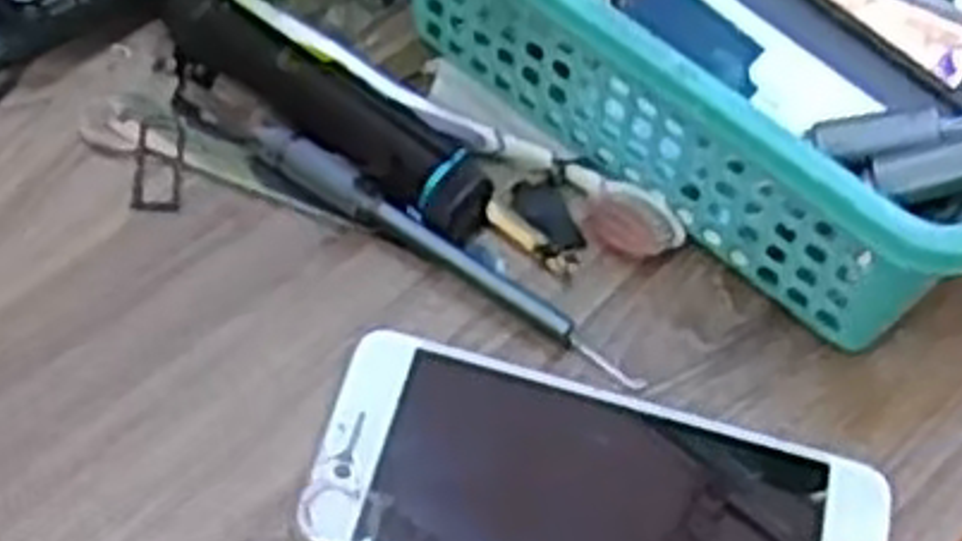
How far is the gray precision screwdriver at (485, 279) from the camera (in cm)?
46.4
